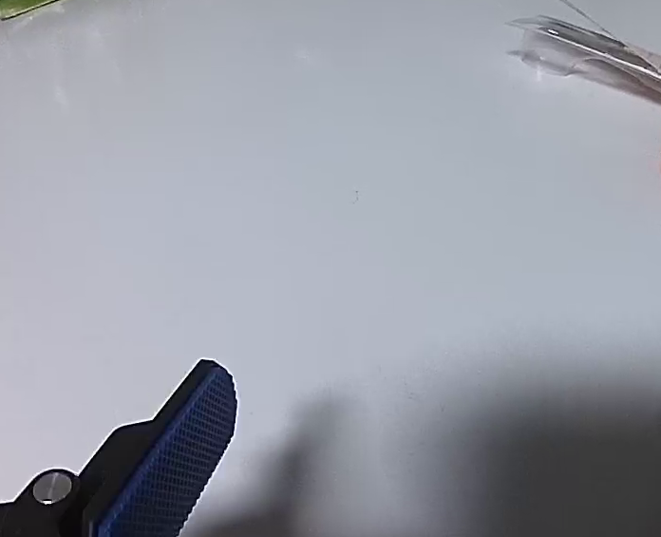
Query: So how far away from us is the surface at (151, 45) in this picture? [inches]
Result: The estimated depth of the surface at (151, 45) from the camera is 13.0 in.
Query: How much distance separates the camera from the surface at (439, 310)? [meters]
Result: In this image, the depth of the surface at (439, 310) is roughly 0.184 m.
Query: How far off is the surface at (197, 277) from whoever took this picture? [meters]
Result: The distance between the lens and the surface at (197, 277) is 0.206 m.
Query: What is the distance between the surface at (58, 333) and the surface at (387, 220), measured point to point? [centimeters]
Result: The 3D distance between the surface at (58, 333) and the surface at (387, 220) comes to 13.0 cm.
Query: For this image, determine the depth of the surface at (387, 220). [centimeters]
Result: From where the picture was taken, the surface at (387, 220) is about 21.3 cm away.
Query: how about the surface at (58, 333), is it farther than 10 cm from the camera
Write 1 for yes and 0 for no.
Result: 1
